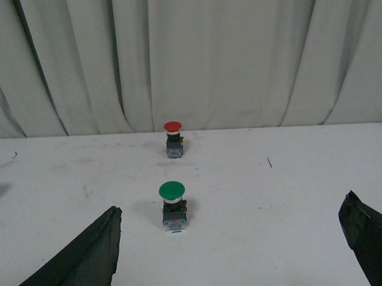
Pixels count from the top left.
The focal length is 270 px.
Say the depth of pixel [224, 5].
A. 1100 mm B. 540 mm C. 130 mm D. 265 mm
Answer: B
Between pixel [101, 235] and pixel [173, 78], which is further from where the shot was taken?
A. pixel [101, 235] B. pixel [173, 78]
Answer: B
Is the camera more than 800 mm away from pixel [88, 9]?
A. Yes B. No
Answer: B
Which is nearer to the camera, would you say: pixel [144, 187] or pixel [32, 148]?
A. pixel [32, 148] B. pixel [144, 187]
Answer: B
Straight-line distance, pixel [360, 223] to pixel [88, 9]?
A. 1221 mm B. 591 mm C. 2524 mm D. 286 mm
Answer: B
